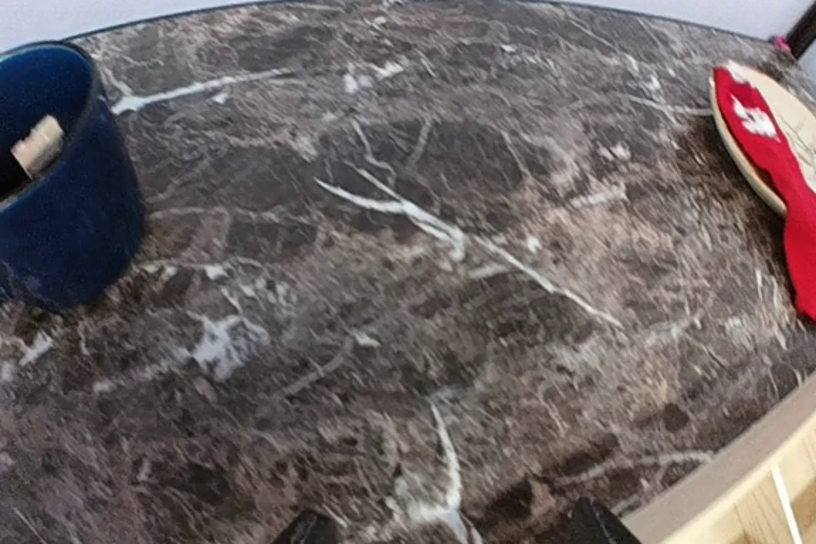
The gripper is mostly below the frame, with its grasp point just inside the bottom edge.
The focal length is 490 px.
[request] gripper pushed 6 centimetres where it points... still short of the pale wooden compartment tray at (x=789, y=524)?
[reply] nope
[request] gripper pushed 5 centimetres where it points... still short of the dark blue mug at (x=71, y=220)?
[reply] yep
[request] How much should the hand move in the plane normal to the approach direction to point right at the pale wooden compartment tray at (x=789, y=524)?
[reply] 0.158 metres to the right and 0.088 metres down
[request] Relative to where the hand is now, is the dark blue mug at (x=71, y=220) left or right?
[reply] left
